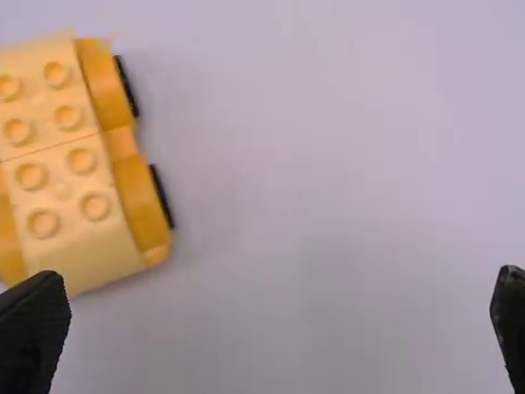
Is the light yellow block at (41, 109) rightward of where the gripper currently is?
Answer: no
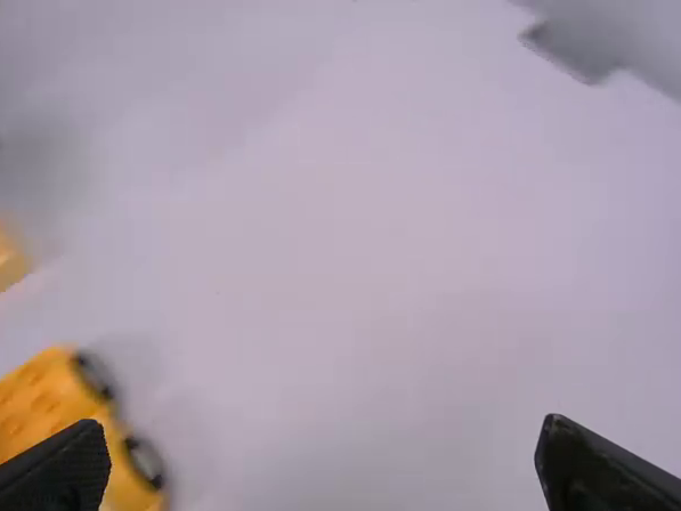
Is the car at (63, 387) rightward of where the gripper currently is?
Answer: no
